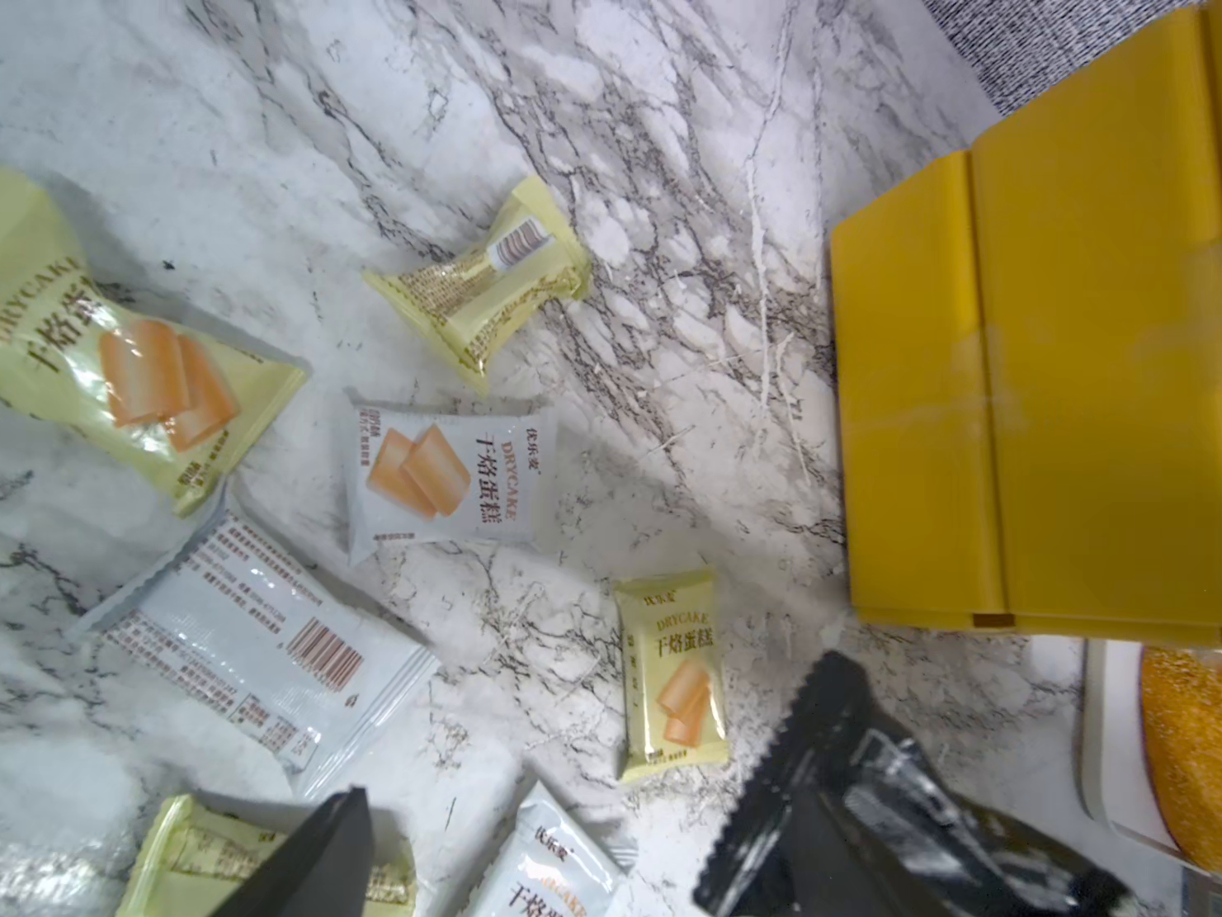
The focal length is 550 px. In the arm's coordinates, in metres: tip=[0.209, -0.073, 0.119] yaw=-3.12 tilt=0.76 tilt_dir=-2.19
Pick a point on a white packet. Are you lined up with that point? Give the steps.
White packet: at (304, 668)
Where the gripper would land if it went straight down: (415, 695)
Error right in the image ≈ -0.037 m
Error up in the image ≈ 0.013 m
Image right, in the arm's axes = (cos(yaw), sin(yaw)) = (cos(-3.12), sin(-3.12)) = (-1.000, -0.022)
Image up, in the arm's axes = (-sin(yaw), cos(yaw)) = (0.022, -1.000)
Move = error right × image right + error up × image up = -0.037 × (-1.000, -0.022) + 0.013 × (0.022, -1.000) = (0.037, -0.012) m
Goal = tip + move = (0.209, -0.073) + (0.037, -0.012) = (0.246, -0.085) m
Length of the move = √(0.037² + (-0.012)²) = 0.039 m
Lined up (within 0.02 m)? 0.039 ≥ 0.02, so no
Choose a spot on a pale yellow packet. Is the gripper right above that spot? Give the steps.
Pale yellow packet: at (474, 297)
Where the gripper would land if it went straight down: (415, 695)
Error right in the image ≈ 0.012 m
Error up in the image ≈ 0.129 m
Image right, in the arm's axes = (cos(yaw), sin(yaw)) = (cos(-3.12), sin(-3.12)) = (-1.000, -0.022)
Image up, in the arm's axes = (-sin(yaw), cos(yaw)) = (0.022, -1.000)
Move = error right × image right + error up × image up = 0.012 × (-1.000, -0.022) + 0.129 × (0.022, -1.000) = (-0.009, -0.129) m
Goal = tip + move = (0.209, -0.073) + (-0.009, -0.129) = (0.200, -0.202) m
Length of the move = √((-0.009)² + (-0.129)²) = 0.129 m
Lined up (within 0.02 m)? 0.129 ≥ 0.02, so no
